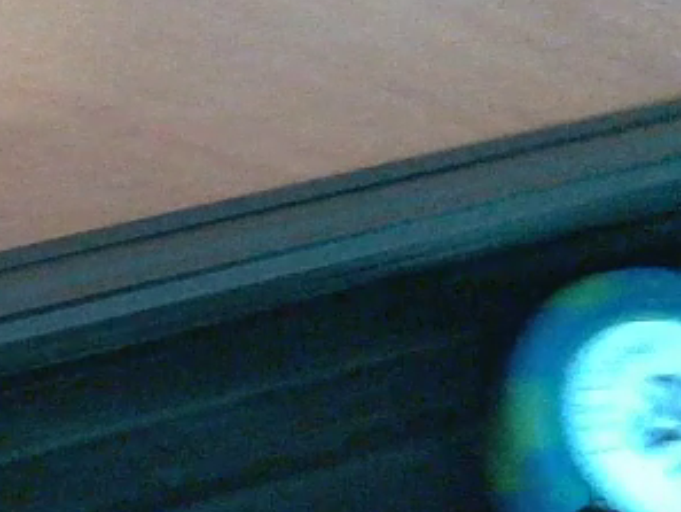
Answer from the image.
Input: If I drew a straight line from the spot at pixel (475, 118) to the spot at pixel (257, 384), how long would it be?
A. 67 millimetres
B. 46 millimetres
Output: B
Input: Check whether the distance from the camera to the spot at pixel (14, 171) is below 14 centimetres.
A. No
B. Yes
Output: B
